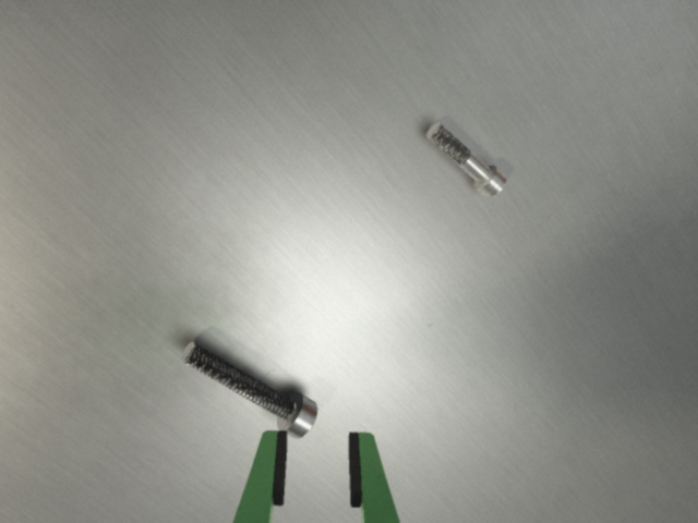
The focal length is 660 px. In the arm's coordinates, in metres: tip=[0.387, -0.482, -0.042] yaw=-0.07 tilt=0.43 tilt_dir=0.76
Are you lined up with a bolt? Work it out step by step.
Bolt: pixel (288, 409)
Spot straight below the gripper: (279, 371)
Error right in the image ≈ 0.000 m
Error up in the image ≈ -0.007 m
Image right, in the arm's axes = (cos(yaw), sin(yaw)) = (cos(-0.07), sin(-0.07)) = (0.998, -0.070)
Image up, in the arm's axes = (-sin(yaw), cos(yaw)) = (0.070, 0.998)
Move = error right * image right + error up * image up = 0.000 * (0.998, -0.070) + (-0.007) * (0.070, 0.998) = (0.000, -0.007) m
Target = tip + move = (0.387, -0.482) + (0.000, -0.007) = (0.387, -0.489) m
Length of the move = sqrt(0.000^2 + (-0.007)^2) = 0.007 m
Lined up (within 0.02 m)? 0.007 < 0.02, so yes
